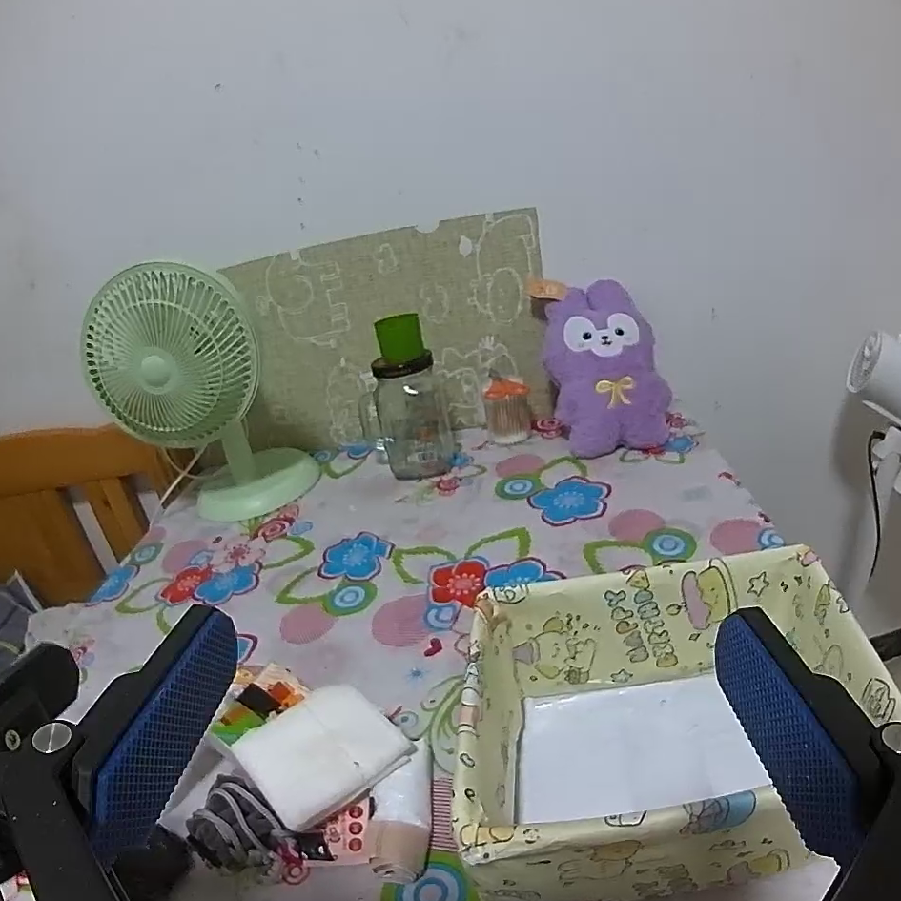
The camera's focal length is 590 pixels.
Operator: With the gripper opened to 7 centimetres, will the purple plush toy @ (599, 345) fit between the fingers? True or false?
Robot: False
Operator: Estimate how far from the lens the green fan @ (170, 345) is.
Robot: It's 53.8 centimetres away.
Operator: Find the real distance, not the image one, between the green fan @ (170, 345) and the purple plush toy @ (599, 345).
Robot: It's about 47.1 centimetres.
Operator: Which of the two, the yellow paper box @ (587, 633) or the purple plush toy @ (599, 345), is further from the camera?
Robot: Looks like the purple plush toy.
